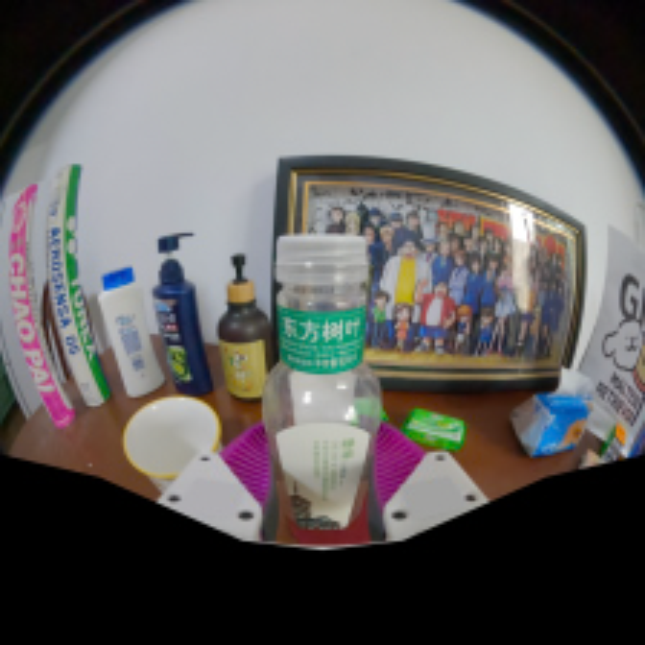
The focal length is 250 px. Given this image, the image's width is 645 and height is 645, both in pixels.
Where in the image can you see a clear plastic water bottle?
[323, 361]

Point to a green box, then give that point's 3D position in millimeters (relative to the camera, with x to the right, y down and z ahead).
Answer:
[433,427], at (134, 131, 269)

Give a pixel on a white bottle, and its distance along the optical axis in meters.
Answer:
(131, 332), 0.284 meters

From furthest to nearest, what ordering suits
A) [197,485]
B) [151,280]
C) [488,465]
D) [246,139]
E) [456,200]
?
[151,280]
[246,139]
[456,200]
[488,465]
[197,485]

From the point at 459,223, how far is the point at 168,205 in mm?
531

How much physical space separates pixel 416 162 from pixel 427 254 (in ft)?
0.443

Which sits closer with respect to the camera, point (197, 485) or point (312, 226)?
point (197, 485)

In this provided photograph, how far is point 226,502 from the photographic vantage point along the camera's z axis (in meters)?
0.063

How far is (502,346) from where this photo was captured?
13.25 inches

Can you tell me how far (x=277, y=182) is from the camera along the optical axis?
311 millimetres

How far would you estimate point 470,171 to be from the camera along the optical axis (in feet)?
1.048

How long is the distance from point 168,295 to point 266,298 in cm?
19.4

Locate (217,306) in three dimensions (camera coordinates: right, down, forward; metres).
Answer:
(-0.210, -0.028, 0.464)

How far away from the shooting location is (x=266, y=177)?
369 mm

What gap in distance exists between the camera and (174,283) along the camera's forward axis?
0.932 ft

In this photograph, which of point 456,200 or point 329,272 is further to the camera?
point 456,200

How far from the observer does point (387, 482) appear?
79 millimetres

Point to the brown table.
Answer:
(87,456)

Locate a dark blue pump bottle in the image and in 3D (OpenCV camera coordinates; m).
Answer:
(179, 318), at (-0.185, -0.004, 0.286)

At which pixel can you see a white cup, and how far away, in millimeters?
[171, 436], 193 millimeters

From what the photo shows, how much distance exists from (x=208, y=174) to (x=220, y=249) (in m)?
0.151

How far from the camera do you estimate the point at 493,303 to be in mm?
325

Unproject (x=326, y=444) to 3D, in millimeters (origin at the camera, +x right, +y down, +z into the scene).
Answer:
(1, 50, 92)
